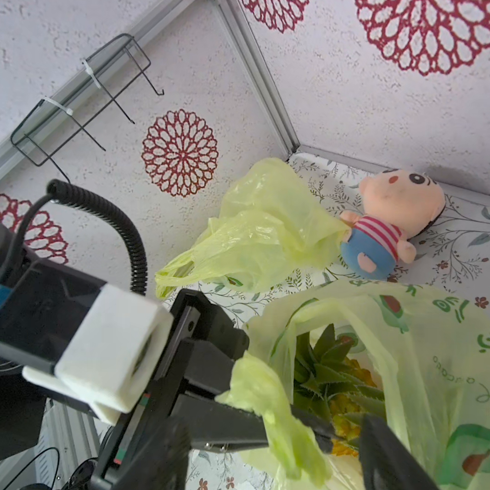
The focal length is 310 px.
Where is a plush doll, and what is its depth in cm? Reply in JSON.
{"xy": [404, 201], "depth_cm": 44.0}
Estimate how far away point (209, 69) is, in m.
0.636
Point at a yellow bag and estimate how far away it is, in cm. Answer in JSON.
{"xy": [273, 233], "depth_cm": 48.8}
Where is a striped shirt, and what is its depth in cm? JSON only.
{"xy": [386, 233], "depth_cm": 44.6}
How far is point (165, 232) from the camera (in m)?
0.715
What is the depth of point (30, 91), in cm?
48.3
